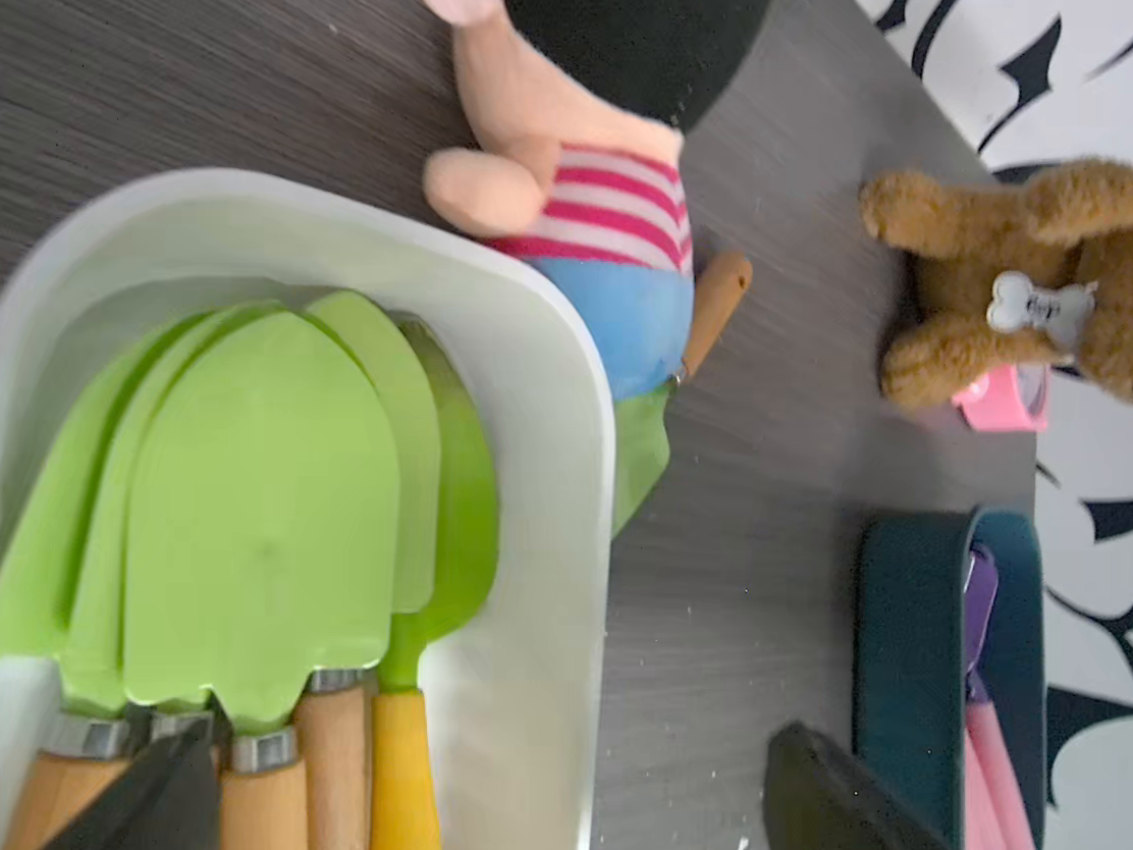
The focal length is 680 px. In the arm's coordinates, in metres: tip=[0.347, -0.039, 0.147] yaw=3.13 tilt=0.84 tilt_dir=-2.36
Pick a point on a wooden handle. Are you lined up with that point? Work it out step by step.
Wooden handle: pixel (266, 830)
Spot straight below the gripper: (236, 633)
Error right in the picture ≈ 0.009 m
Error up in the picture ≈ -0.047 m
Picture right, in the arm's axes = (cos(yaw), sin(yaw)) = (cos(3.13), sin(3.13)) = (-1.000, 0.012)
Picture up, in the arm's axes = (-sin(yaw), cos(yaw)) = (-0.012, -1.000)
Move = error right × picture right + error up × picture up = 0.009 × (-1.000, 0.012) + (-0.047) × (-0.012, -1.000) = (-0.008, 0.047) m
Target = tip + move = (0.347, -0.039) + (-0.008, 0.047) = (0.339, 0.008) m
Length of the move = √((-0.008)² + 0.047²) = 0.048 m
Lined up (within 0.02 m)? 0.048 ≥ 0.02, so no
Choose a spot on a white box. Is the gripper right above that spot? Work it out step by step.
White box: pixel (509, 783)
Spot straight below the gripper: (236, 633)
Error right in the picture ≈ 0.085 m
Error up in the picture ≈ -0.054 m
Picture right, in the arm's axes = (cos(yaw), sin(yaw)) = (cos(3.13), sin(3.13)) = (-1.000, 0.012)
Picture up, in the arm's axes = (-sin(yaw), cos(yaw)) = (-0.012, -1.000)
Move = error right × picture right + error up × picture up = 0.085 × (-1.000, 0.012) + (-0.054) × (-0.012, -1.000) = (-0.084, 0.055) m
Target = tip + move = (0.347, -0.039) + (-0.084, 0.055) = (0.263, 0.016) m
Length of the move = √((-0.084)² + 0.055²) = 0.100 m
Lined up (within 0.02 m)? 0.100 ≥ 0.02, so no
